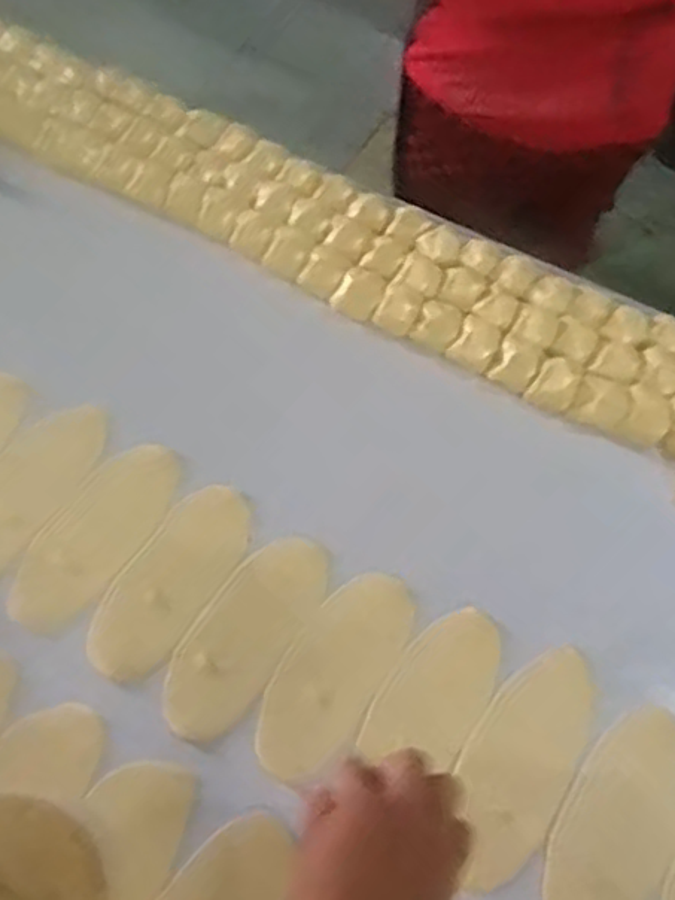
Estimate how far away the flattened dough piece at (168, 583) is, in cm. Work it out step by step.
Edge pixels: (236, 491), (101, 672)
Real size: about 18.4 cm
Size in pixels = sqrt((236 - 101)^2 + (672 - 491)^2) = 226 px
Focal length: about 880 px
Depth = focal length * real size / size in pixels = 880 * 18.4 / 226 = 71.6 cm
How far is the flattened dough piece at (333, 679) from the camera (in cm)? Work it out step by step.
Edge pixels: (389, 575), (273, 776)
Real size: about 17.9 cm
Size in pixels = sqrt((389 - 273)^2 + (776 - 575)^2) = 232 px
Depth = focal length * real size / size in pixels = 880 * 17.9 / 232 = 67.9 cm
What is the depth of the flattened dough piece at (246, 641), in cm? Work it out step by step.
Edge pixels: (309, 540), (177, 736)
Real size: about 18.7 cm
Size in pixels = sqrt((309 - 177)^2 + (736 - 540)^2) = 236 px
Depth = focal length * real size / size in pixels = 880 * 18.7 / 236 = 69.7 cm
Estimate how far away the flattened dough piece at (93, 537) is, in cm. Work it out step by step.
Edge pixels: (171, 450), (20, 623)
Real size: about 19.1 cm
Size in pixels = sqrt((171 - 20)^2 + (623 - 450)^2) = 230 px
Depth = focal length * real size / size in pixels = 880 * 19.1 / 230 = 73.1 cm
